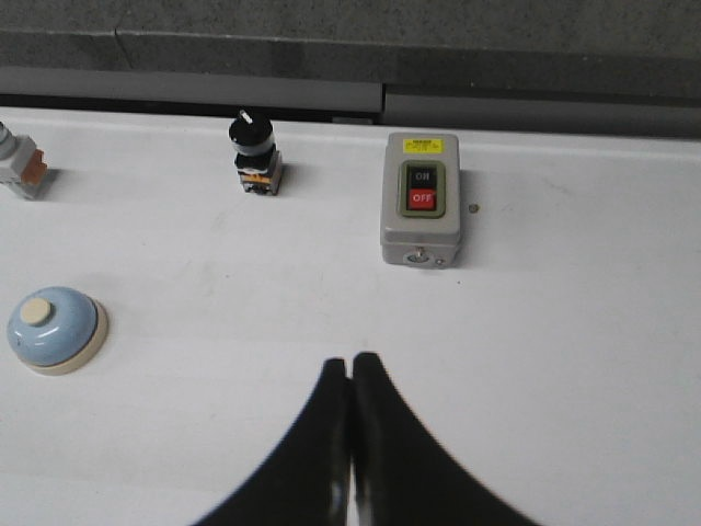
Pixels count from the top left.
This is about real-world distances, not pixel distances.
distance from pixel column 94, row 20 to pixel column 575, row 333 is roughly 45.9 cm
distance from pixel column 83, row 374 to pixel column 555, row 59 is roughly 42.2 cm
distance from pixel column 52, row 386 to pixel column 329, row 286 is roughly 20.9 cm
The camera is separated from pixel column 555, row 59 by 42.1 cm.
